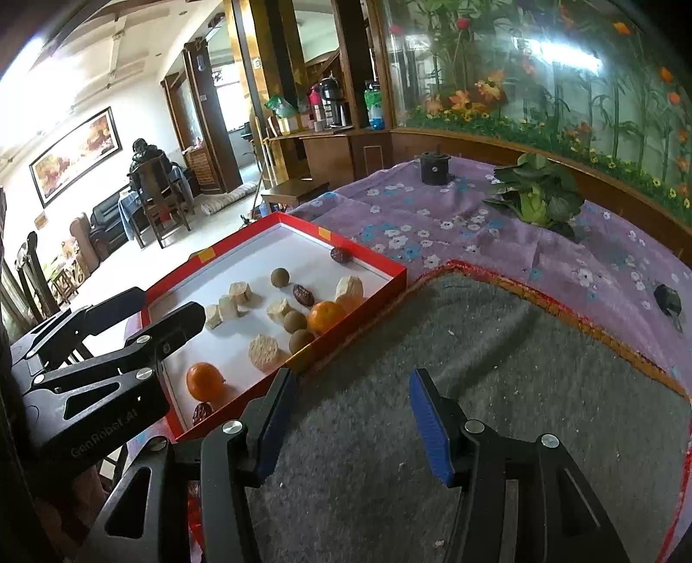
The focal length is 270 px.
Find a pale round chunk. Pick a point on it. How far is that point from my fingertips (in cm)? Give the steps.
Where the fingertips would meet: pixel (351, 382), depth ≈ 12.9 cm
Pale round chunk: pixel (263, 351), depth ≈ 22.1 cm
Ahead = object depth − fingertip depth = 22.1 − 12.9 = 9.2 cm
Right of the fingertips ≈ -7.5 cm
Down from the fingertips ≈ 0.0 cm
Distance = √(ahead² + right² + down²) = √(9.2² + (-7.5)² + 0.0²) = 11.9 cm
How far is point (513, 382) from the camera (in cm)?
17.9
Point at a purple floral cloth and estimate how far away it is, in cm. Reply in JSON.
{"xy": [368, 214], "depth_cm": 41.5}
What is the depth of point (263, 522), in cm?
12.9
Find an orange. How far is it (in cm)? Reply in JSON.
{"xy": [205, 380], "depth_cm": 19.1}
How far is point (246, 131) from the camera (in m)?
3.658
